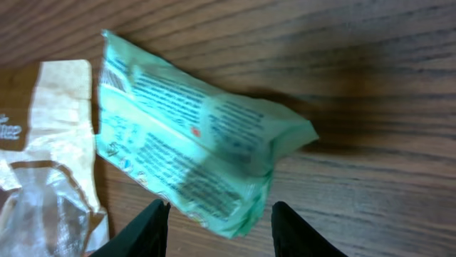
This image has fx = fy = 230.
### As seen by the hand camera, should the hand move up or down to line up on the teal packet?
up

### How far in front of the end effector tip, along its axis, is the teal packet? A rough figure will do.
2 cm

